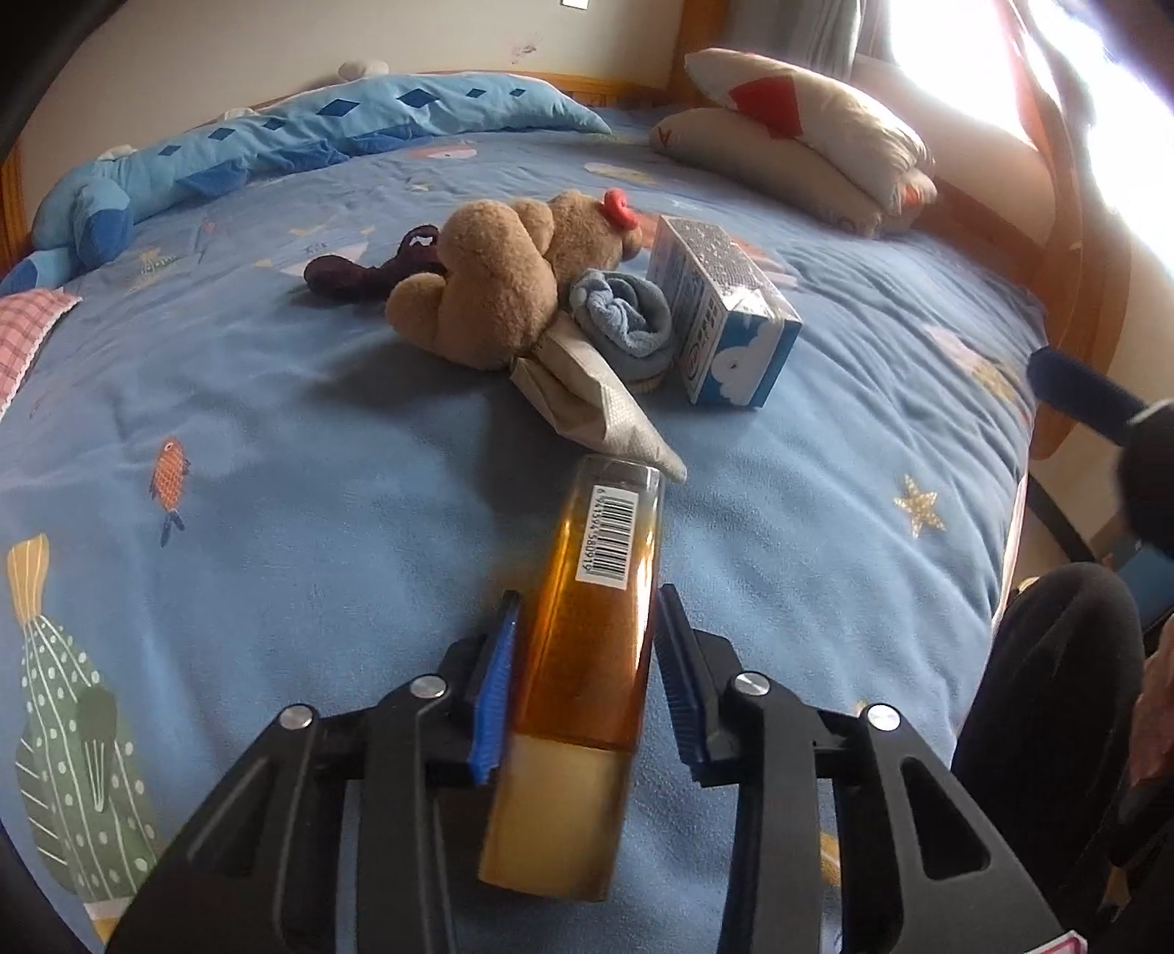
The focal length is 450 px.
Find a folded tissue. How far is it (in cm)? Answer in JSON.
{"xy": [595, 397], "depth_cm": 14.2}
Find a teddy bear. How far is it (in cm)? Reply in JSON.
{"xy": [500, 287], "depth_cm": 15.2}
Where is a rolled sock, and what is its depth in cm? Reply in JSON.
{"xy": [624, 323], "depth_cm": 16.5}
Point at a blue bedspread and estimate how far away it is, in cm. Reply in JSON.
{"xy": [294, 478], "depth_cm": 14.5}
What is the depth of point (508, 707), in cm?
8.7
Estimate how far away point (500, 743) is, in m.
0.074
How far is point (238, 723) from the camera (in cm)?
8.8
